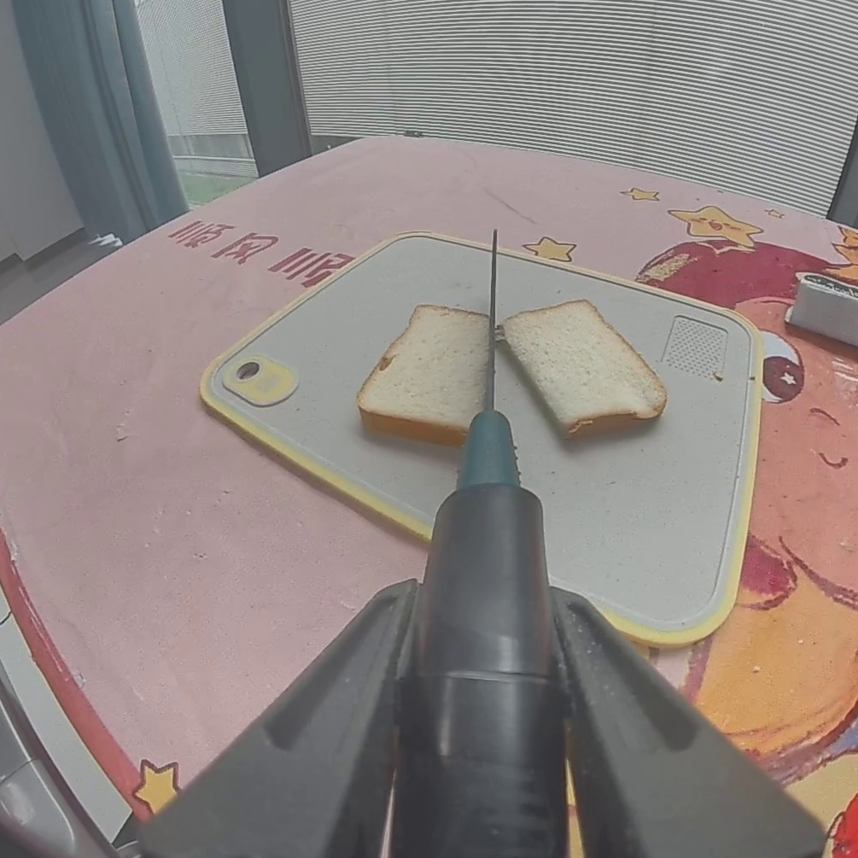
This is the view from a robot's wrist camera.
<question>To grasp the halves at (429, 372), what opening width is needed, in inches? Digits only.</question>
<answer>1.9</answer>
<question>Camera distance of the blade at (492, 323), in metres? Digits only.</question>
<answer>0.211</answer>
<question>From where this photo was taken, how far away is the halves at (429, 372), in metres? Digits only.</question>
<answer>0.192</answer>
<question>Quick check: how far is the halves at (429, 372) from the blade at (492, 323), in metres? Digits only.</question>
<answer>0.041</answer>
